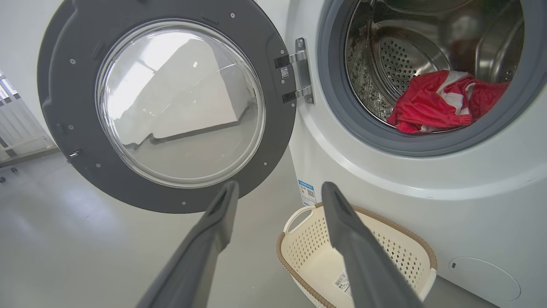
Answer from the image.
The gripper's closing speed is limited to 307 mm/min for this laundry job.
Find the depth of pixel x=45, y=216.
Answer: From the lens, pixel x=45, y=216 is about 106.4 centimetres away.
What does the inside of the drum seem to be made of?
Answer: It seems to be made of shiny, perforated metal.
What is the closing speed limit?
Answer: 307 mm/min
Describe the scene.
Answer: A white front-loading washing machine stands with its round door swung open and some red and white fabric inside. A cream basket with a brown rim sits on the floor below the opening. Two dark gripper fingers reach in from the bottom of the view.
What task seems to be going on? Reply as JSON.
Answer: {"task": "moving laundry between the washing machine and the basket"}
